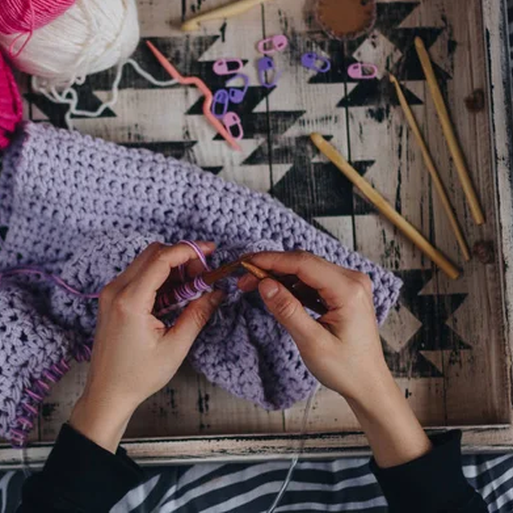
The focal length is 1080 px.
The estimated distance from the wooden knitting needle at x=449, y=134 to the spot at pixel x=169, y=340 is 11.0 inches.
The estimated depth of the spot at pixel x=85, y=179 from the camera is 31.5 inches.
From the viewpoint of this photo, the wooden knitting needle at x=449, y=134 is 32.5 inches away.
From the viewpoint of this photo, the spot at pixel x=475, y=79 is 32.7 inches away.
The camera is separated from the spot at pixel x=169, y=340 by 28.6 inches.
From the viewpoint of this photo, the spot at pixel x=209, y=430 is 32.4 inches away.
